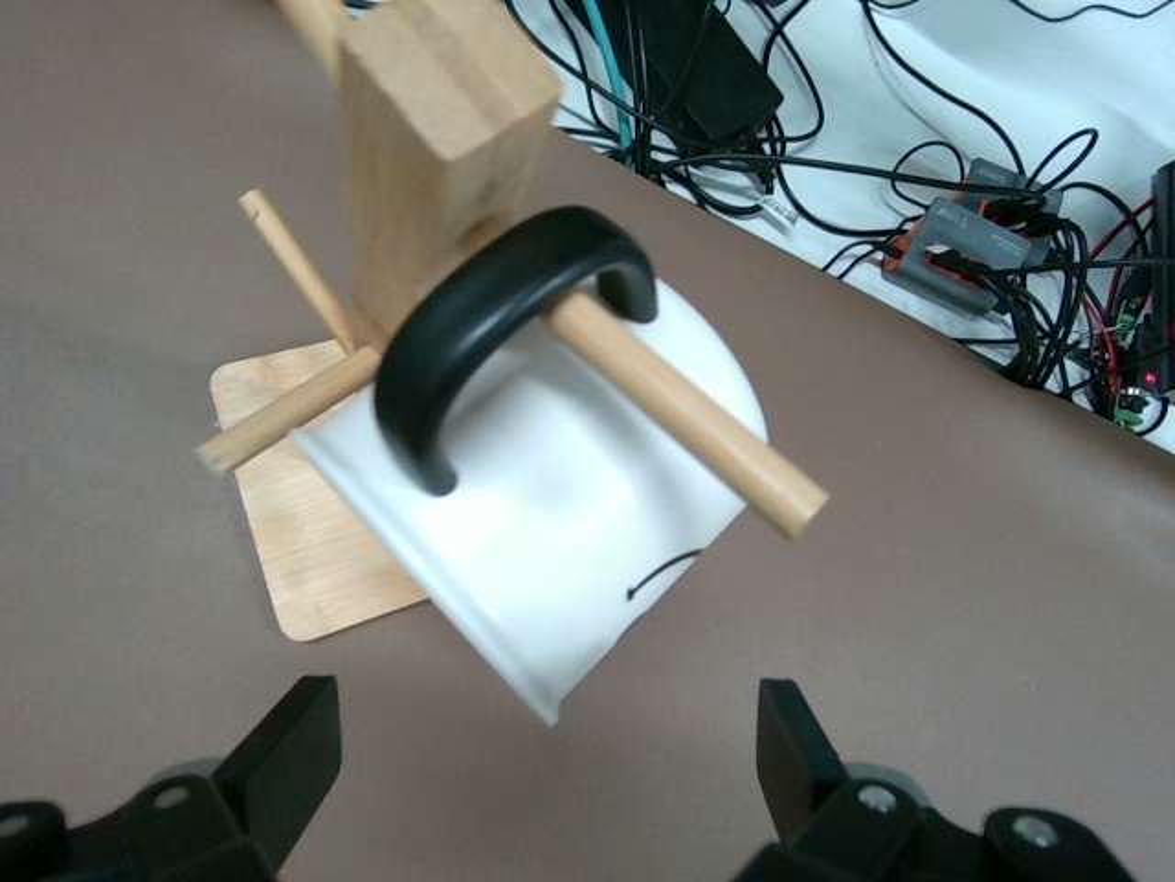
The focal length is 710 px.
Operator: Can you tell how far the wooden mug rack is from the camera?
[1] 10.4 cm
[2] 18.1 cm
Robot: 1
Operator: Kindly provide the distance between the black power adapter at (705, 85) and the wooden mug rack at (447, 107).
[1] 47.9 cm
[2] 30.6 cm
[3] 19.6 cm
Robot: 1
